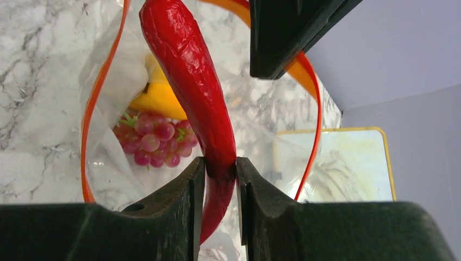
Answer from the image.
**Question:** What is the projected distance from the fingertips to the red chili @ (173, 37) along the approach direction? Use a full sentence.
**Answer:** Along where the gripper points, the separation between its tips and the red chili @ (173, 37) is 2.0 centimeters.

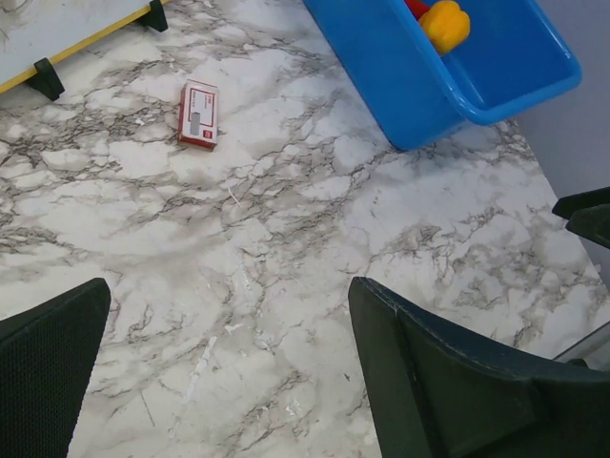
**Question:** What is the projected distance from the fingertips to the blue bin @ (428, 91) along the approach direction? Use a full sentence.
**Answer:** Along where the gripper points, the separation between its tips and the blue bin @ (428, 91) is 33.8 centimeters.

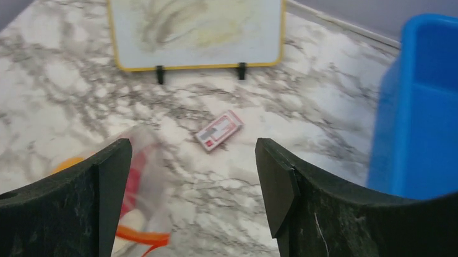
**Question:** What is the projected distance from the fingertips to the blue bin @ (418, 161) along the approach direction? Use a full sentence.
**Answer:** Along where the gripper points, the separation between its tips and the blue bin @ (418, 161) is 12.1 centimeters.

